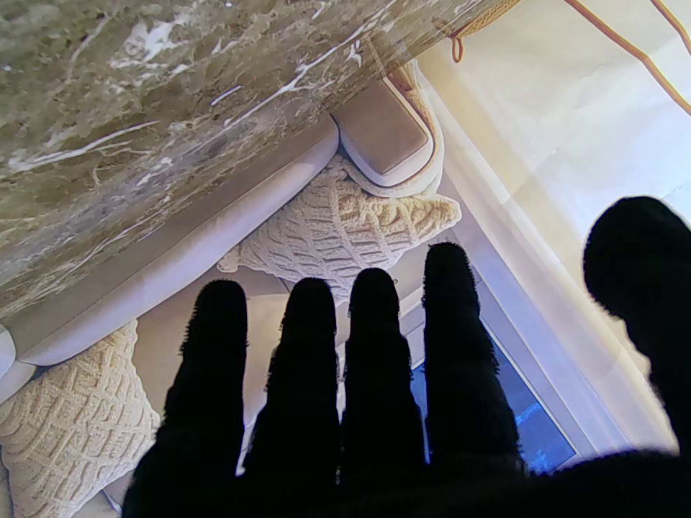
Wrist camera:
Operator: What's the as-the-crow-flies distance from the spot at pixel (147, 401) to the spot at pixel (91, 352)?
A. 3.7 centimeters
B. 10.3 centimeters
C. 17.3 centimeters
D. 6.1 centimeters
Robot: B
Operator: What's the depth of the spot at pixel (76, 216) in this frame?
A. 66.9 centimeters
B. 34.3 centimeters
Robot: B
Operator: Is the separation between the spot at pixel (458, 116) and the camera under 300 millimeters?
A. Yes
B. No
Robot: B
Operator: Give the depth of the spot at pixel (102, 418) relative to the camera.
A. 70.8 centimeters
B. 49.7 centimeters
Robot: B
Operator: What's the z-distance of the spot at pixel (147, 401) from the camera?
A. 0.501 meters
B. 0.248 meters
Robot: A
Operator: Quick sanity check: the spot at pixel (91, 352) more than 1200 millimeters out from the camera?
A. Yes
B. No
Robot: B
